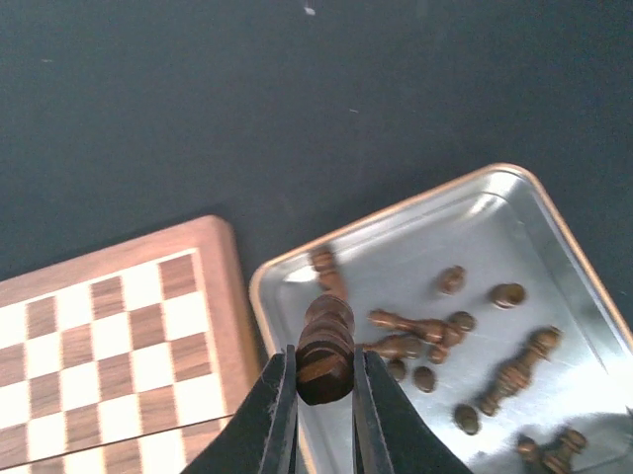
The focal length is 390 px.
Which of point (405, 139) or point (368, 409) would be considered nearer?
point (368, 409)

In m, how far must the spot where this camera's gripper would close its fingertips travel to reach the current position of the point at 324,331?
0.010

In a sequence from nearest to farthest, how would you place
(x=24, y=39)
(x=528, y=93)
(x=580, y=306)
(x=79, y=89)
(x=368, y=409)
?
(x=368, y=409), (x=580, y=306), (x=528, y=93), (x=79, y=89), (x=24, y=39)

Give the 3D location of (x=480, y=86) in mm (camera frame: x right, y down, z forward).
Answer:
(130, -118, 297)

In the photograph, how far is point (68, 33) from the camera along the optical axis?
1.329 feet

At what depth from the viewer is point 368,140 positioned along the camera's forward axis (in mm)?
307

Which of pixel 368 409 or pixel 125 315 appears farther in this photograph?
pixel 125 315

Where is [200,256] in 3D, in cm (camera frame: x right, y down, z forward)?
(-8.4, 1.3, 28.8)

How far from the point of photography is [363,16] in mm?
333

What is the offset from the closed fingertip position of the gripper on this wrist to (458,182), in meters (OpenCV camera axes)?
(0.083, -0.066, 0.131)

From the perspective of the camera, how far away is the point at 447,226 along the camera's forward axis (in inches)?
10.86

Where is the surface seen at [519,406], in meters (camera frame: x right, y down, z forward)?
(0.131, 0.106, 0.241)

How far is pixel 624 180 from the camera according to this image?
26.2cm

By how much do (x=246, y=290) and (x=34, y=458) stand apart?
196 millimetres

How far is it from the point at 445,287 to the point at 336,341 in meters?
0.186

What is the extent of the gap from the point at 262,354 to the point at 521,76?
0.934 feet

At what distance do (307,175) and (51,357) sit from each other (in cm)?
24.4

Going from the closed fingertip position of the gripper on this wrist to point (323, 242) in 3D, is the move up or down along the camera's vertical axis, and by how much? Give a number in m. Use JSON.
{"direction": "up", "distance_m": 0.031}

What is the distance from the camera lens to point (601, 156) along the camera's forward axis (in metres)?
0.268

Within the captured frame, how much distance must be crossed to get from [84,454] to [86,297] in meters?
0.113

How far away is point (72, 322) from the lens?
0.299 m

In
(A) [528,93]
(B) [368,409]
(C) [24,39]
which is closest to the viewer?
(B) [368,409]

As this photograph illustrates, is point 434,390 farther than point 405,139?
No

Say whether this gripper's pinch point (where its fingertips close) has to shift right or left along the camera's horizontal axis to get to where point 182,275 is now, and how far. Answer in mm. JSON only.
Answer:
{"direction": "left", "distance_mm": 100}

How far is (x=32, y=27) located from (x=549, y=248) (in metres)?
0.543

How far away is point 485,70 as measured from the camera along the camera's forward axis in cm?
29.9

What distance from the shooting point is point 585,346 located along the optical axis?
0.241m
